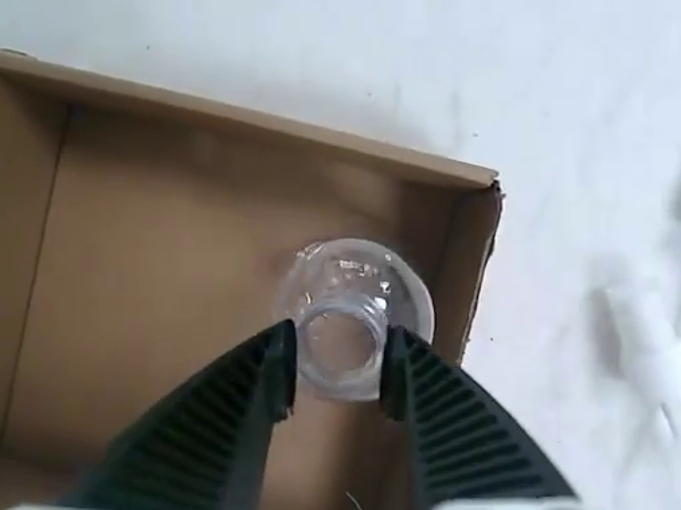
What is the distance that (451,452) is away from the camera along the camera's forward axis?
94 mm

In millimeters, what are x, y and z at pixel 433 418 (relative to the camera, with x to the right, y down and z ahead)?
(16, 28, 103)

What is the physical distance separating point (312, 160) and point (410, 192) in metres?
0.038

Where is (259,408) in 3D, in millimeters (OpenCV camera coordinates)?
(-15, 28, 111)

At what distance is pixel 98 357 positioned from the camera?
240 mm

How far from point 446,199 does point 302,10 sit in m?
0.087

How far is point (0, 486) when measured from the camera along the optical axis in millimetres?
226

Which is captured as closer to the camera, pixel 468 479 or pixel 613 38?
pixel 468 479

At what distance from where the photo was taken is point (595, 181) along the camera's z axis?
22.2 cm

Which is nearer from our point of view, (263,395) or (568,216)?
(263,395)

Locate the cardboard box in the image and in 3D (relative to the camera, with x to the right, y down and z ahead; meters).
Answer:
(155,263), at (-0.071, 0.003, 0.234)

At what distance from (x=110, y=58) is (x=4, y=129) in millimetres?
50

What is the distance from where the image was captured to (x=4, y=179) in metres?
0.202

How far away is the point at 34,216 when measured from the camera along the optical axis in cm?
22.4

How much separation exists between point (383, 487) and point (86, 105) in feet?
0.598

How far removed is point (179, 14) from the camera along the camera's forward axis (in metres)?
0.224

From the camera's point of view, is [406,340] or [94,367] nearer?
[406,340]

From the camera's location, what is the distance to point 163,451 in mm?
93
